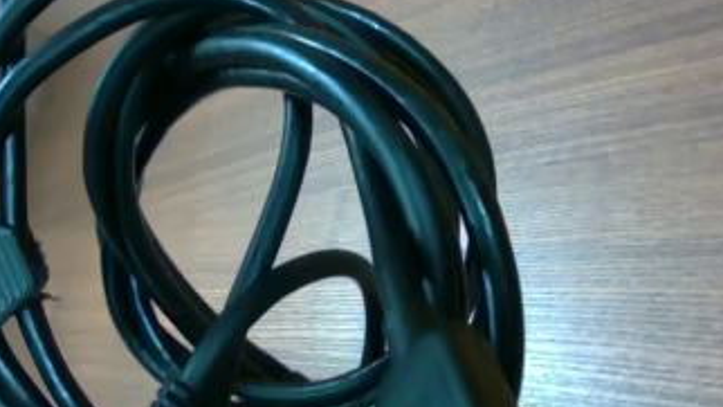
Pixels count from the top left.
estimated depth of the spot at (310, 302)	43.1 centimeters
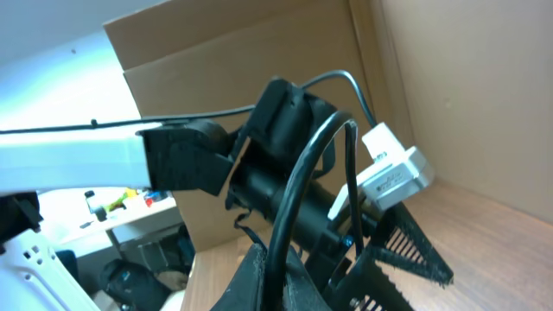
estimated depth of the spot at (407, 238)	25.5 centimeters
